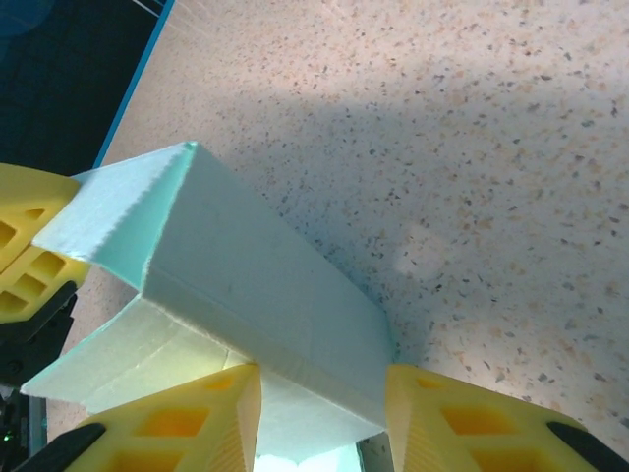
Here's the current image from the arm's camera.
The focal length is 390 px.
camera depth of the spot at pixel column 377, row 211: 0.17 m
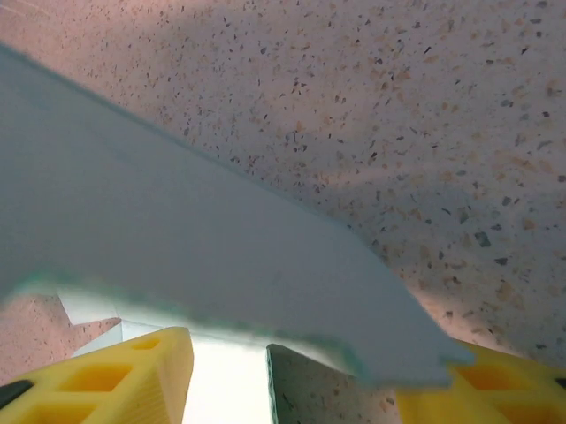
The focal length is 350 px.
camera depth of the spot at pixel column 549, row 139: 0.09 m
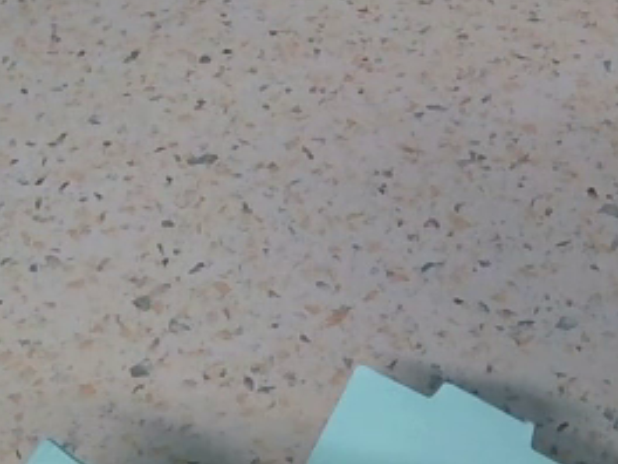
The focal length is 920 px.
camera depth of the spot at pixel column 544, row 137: 0.23 m
